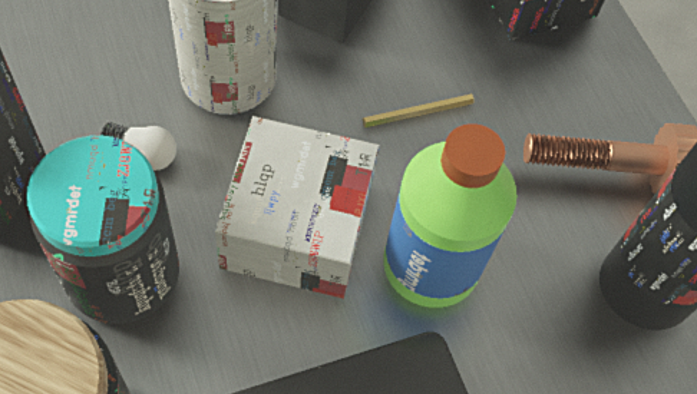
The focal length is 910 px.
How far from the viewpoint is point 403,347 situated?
1.760 feet

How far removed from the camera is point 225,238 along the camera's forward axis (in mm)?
519

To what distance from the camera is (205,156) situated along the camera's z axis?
598mm

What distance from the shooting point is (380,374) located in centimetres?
52.7

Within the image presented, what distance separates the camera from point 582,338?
1.827 ft

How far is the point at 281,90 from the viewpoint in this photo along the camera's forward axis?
0.628m

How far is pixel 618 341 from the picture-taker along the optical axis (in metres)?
0.558

